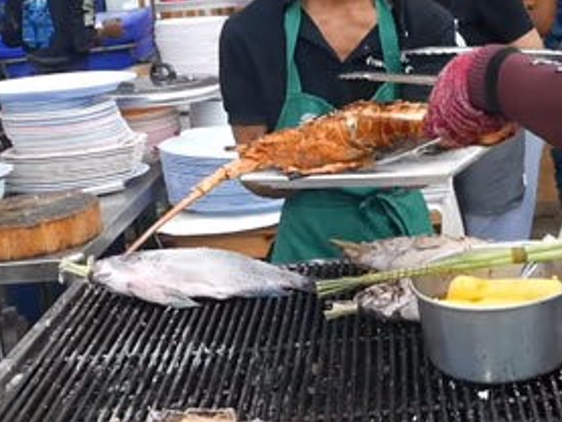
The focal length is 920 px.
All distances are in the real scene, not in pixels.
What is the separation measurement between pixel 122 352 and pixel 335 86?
43.5 inches

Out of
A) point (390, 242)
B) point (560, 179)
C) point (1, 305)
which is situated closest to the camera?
point (390, 242)

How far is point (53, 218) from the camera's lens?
3.29m

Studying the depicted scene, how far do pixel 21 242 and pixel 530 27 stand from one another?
8.97 ft

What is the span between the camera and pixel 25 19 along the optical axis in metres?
6.88

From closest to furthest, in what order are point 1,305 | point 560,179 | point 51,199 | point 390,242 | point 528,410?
point 528,410, point 390,242, point 51,199, point 1,305, point 560,179

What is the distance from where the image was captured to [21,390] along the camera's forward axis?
218cm

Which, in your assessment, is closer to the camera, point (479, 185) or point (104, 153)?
point (104, 153)

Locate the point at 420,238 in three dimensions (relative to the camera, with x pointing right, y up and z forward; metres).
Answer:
(0.39, -0.08, 2.53)

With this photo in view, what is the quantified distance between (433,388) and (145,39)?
531 centimetres

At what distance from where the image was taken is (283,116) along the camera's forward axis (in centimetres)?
292

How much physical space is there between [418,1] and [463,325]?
1448 millimetres

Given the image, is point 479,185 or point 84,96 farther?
point 479,185

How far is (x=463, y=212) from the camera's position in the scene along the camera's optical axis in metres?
4.75

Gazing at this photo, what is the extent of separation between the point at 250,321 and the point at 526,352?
78 centimetres

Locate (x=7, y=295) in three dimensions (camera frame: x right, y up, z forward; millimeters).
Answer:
(-1480, -450, 5272)

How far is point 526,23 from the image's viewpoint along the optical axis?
4582mm

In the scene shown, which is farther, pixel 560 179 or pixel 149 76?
pixel 560 179

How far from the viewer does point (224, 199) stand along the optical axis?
12.4 feet

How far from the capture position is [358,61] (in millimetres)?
2908

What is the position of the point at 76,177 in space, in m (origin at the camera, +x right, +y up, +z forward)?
(-0.82, 0.14, 3.83)

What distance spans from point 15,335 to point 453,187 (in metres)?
2.34

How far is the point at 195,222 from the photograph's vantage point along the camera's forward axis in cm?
376
